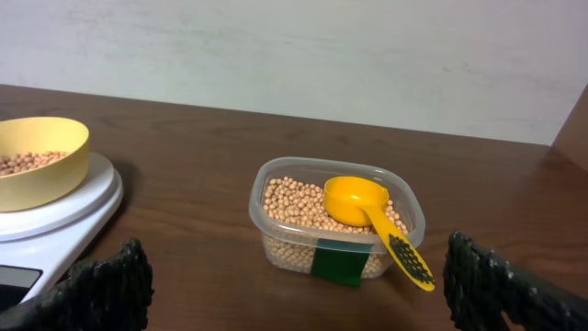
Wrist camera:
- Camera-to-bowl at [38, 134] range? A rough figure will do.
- 32 centimetres
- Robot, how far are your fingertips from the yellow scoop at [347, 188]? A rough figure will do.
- 23 centimetres
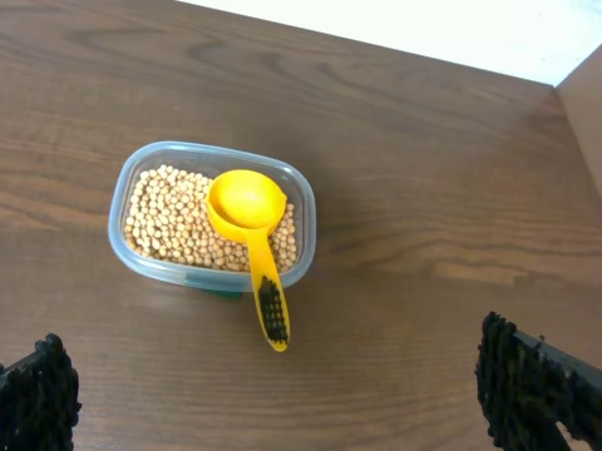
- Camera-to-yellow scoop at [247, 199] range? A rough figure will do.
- 35 centimetres
